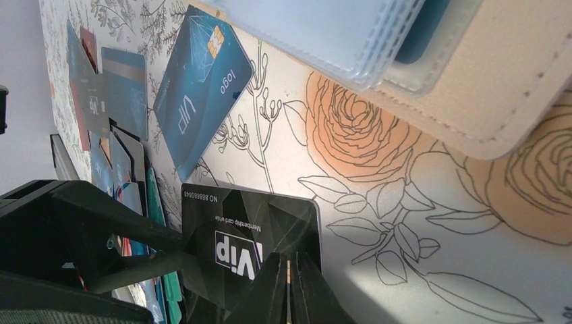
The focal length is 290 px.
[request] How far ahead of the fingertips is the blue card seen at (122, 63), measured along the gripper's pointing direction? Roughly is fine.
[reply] 14 cm
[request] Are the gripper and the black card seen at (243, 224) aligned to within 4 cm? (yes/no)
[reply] yes
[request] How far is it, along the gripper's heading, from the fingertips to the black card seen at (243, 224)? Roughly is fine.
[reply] 2 cm
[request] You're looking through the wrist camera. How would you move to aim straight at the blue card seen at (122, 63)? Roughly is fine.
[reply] left: 12 cm; up: 5 cm
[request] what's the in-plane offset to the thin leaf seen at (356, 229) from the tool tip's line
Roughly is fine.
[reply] right: 2 cm; up: 2 cm
